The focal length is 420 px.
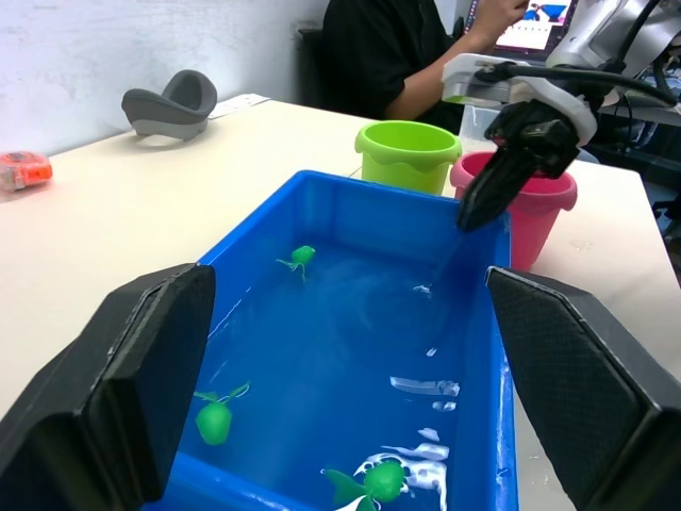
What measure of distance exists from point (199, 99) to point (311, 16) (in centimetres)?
47.6

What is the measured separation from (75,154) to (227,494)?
585mm

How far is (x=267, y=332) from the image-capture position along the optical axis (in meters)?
0.296

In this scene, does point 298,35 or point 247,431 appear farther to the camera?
point 298,35

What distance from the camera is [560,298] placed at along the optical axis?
0.071 metres

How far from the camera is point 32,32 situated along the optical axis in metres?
0.533

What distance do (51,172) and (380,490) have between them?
0.515 metres

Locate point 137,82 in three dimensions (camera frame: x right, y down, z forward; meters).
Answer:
(-0.323, -0.283, 0.686)

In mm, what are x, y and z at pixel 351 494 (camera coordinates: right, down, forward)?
(8, 114, 199)

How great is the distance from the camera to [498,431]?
16.8 cm

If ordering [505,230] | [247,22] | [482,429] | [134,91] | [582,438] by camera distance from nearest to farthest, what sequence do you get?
[582,438] → [482,429] → [505,230] → [134,91] → [247,22]

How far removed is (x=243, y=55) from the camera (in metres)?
0.859

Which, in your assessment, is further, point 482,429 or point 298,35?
point 298,35

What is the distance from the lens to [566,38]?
0.920ft

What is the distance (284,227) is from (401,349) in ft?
0.472

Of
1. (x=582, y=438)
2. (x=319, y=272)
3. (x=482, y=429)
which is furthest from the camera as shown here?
(x=319, y=272)

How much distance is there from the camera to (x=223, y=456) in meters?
0.214

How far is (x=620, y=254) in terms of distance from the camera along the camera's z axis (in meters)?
0.432

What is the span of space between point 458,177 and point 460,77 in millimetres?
93

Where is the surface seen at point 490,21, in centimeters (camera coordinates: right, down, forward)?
(34.1, -51.2, 91.0)

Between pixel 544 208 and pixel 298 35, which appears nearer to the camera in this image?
pixel 544 208

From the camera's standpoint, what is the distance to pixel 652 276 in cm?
40.1
